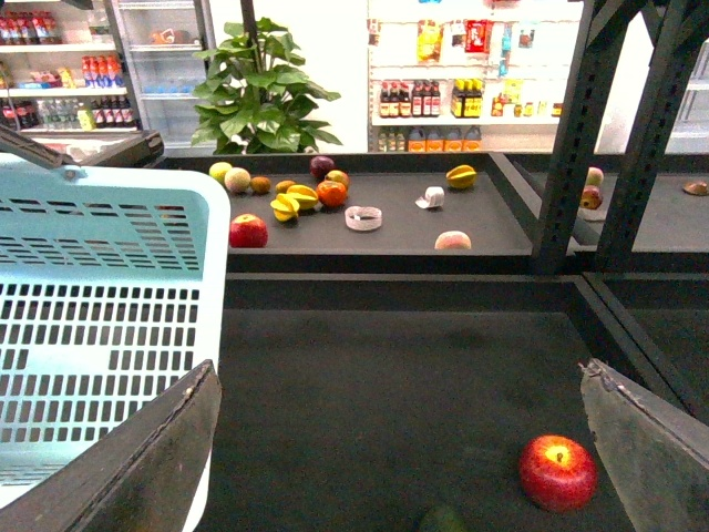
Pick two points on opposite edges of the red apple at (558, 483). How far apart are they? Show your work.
Physical size ~ 8.2 cm
Opposite edges: (558, 435), (558, 512)
Apparent size = 512 - 435 = 77 px
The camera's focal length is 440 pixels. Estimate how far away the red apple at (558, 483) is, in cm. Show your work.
Distance from the camera = focal length * physical size / apparent size = 440 * 8.2 / 77 = 46.9 cm
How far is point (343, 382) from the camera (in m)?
0.682
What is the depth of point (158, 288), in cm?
49.3
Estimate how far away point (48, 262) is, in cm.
45.4
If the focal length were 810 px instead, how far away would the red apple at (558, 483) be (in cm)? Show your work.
Distance from the camera = focal length * physical size / apparent size = 810 * 8.2 / 77 = 86.3 cm
